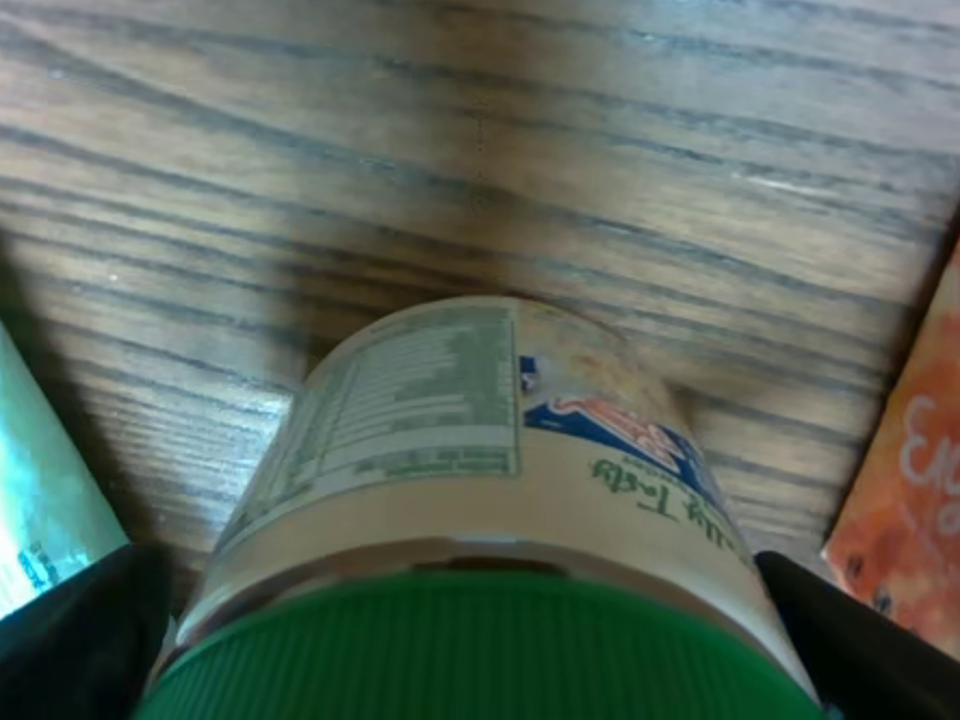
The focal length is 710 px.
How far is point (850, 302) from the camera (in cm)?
10.7
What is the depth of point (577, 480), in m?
0.063
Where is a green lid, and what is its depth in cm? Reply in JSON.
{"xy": [408, 645], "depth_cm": 4.9}
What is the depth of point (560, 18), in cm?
9.3
